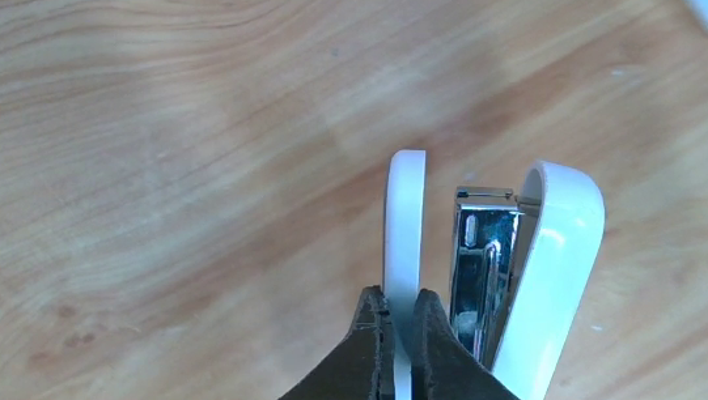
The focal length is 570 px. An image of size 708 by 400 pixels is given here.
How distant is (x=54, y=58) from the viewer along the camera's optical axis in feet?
0.583

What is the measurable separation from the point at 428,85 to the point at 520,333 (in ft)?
0.322

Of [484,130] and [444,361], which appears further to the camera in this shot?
[484,130]

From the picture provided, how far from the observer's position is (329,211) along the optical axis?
0.202 m

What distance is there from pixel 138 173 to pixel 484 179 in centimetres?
11.9

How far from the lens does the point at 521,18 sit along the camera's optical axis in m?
0.198

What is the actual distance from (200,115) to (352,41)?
55 mm

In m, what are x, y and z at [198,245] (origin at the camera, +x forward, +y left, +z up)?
(0.197, 0.052, -0.016)

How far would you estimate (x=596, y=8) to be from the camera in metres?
0.202

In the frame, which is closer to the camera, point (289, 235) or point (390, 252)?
point (390, 252)

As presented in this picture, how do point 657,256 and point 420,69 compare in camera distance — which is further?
point 657,256

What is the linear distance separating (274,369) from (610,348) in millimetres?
145

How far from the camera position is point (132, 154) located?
0.187 m

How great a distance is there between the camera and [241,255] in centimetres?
20.0

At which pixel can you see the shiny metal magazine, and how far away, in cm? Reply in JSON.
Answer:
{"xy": [486, 269], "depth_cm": 13.4}

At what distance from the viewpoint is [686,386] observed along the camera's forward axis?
25.0 cm

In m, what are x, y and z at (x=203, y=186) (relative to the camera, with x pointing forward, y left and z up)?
(0.193, 0.049, 0.004)

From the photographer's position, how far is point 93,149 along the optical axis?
7.28 inches
